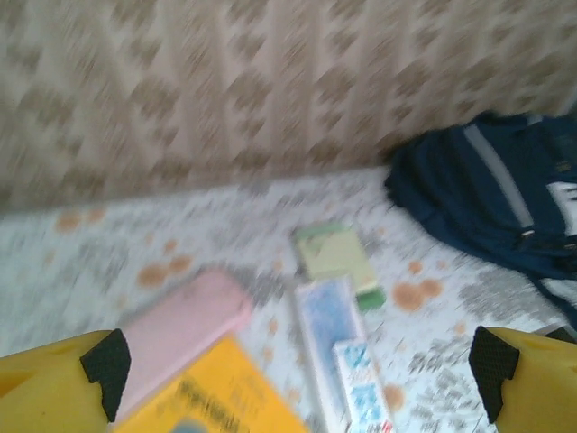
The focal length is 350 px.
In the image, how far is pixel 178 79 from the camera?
0.502 meters

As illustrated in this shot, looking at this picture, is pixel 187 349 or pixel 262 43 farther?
pixel 262 43

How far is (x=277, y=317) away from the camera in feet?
1.541

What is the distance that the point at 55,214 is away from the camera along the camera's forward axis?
22.11 inches

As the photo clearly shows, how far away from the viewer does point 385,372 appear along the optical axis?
431 millimetres

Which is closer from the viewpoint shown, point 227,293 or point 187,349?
point 187,349

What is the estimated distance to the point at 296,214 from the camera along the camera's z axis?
1.951ft

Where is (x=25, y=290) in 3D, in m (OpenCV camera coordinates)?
(-0.361, 0.099, 0.471)

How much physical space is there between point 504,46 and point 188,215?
611 mm

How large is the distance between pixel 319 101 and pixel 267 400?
1.478 feet

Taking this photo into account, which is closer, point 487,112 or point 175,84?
point 175,84

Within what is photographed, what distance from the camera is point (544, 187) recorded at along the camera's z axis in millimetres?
594

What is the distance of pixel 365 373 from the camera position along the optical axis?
414mm

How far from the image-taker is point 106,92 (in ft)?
1.605

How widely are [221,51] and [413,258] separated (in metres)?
0.418

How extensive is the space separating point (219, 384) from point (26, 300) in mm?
291

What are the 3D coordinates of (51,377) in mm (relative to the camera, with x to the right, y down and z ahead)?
(-47, 32, 68)

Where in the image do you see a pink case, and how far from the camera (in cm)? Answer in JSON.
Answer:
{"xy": [185, 330], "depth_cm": 41.9}
